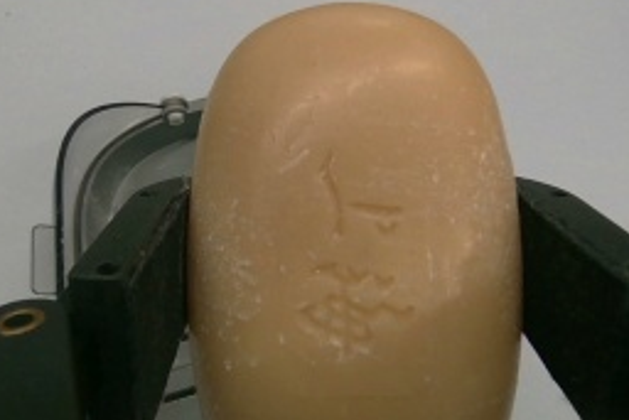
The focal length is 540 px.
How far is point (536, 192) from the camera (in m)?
0.090
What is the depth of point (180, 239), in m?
0.087
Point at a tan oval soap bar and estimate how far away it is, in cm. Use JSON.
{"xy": [357, 251], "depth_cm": 7.6}
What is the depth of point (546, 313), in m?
0.082
